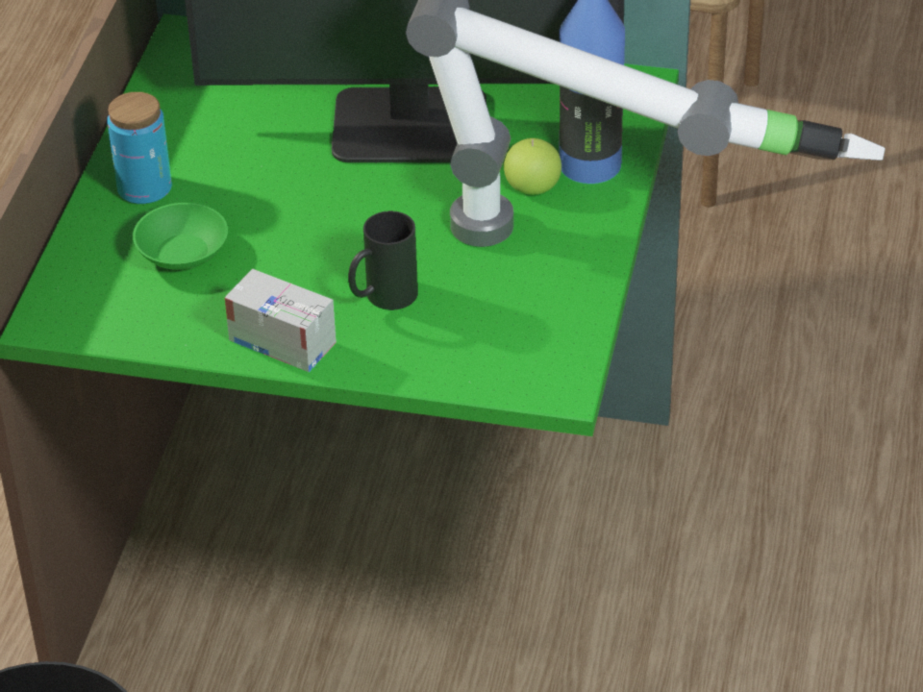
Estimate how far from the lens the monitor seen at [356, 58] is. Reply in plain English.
Approximately 3.62 m.
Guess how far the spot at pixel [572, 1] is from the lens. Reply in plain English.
The camera is 3.55 m from the spot at pixel [572, 1].
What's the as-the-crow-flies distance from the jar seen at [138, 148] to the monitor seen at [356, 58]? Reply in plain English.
The distance is about 0.34 m.
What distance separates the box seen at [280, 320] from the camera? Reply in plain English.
It's about 3.30 m away.
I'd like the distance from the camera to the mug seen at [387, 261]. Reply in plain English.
Looks like 3.36 m.
